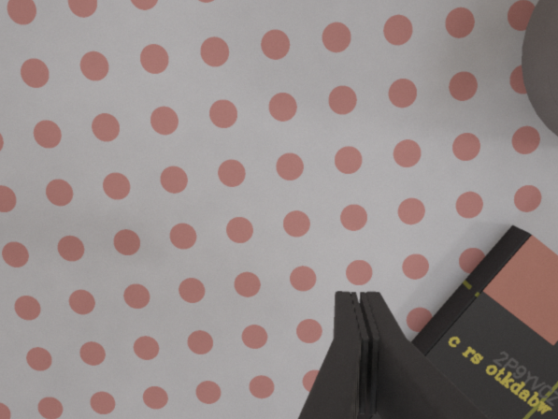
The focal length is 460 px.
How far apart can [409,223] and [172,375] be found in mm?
134

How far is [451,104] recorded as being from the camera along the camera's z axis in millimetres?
192

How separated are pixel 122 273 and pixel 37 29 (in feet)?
0.364

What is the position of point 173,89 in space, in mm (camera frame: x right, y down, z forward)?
(-45, -52, 198)

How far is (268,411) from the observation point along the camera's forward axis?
22.3 centimetres

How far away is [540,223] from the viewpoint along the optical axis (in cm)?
19.9

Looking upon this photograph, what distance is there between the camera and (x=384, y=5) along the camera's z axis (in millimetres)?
187

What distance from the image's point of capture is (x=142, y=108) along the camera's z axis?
20.1cm

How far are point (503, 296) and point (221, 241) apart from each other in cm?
12.5

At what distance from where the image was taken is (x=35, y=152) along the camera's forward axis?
0.207 metres

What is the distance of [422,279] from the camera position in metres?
0.207

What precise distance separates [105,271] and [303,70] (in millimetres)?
128

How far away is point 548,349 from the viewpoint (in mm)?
192

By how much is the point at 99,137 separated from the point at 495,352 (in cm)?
19.7

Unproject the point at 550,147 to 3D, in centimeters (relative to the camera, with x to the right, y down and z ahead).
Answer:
(11.9, -2.7, 19.3)

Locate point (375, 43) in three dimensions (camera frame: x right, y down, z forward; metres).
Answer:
(0.041, -0.070, 0.190)

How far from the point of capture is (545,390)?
0.640 feet
